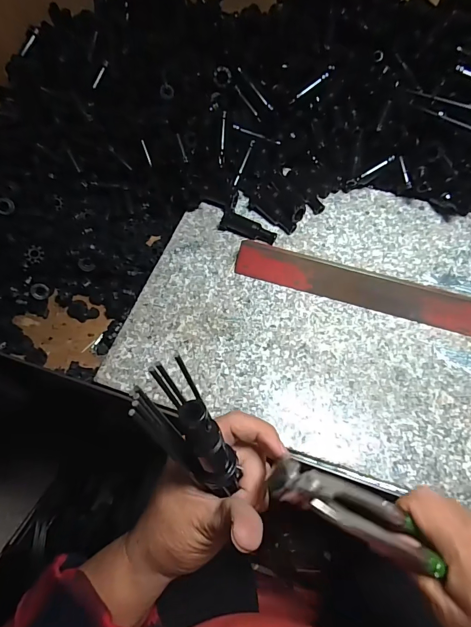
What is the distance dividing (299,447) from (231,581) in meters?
0.248

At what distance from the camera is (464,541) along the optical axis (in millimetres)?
216

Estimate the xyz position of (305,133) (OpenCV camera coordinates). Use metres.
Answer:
(0.091, -0.233, 0.485)

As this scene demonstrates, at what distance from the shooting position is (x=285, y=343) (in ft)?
1.231

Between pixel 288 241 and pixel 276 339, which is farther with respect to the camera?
pixel 288 241

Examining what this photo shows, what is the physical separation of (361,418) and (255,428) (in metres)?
0.150

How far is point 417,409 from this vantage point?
0.346m

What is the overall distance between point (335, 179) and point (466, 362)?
0.262 m

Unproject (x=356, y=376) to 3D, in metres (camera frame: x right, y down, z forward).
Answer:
(0.116, 0.061, 0.360)

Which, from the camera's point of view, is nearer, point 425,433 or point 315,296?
point 425,433

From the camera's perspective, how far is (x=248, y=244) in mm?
407

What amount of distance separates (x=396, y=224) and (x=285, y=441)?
30.2 cm

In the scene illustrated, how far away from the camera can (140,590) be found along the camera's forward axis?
0.762 feet

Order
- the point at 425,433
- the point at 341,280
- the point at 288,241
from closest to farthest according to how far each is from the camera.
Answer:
the point at 425,433, the point at 341,280, the point at 288,241

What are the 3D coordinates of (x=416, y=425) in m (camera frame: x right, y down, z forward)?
(0.164, 0.101, 0.338)

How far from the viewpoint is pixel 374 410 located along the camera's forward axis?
344 millimetres

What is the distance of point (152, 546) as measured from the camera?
0.224m

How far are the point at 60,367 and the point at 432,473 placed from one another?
360mm

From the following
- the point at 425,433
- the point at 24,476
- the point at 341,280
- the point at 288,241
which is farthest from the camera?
the point at 24,476

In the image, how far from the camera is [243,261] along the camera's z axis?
0.413 meters

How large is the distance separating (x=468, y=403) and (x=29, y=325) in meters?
0.451

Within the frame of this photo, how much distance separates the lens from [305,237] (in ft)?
1.467

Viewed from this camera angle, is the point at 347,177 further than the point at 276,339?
Yes
